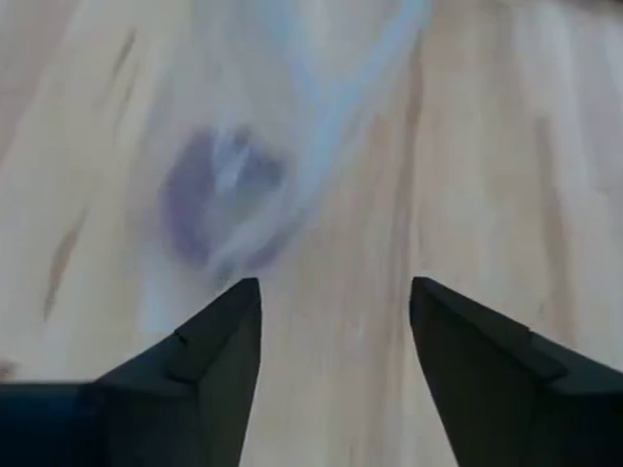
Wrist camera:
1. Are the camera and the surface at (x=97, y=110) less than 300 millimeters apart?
Yep.
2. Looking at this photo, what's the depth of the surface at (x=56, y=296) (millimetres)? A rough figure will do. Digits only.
184
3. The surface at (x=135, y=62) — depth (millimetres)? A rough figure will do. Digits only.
238
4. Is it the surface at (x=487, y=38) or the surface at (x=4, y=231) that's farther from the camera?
surface at (x=487, y=38)
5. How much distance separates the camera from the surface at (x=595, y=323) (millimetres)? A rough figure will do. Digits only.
259
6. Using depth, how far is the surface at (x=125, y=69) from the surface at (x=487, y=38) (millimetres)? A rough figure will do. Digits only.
267
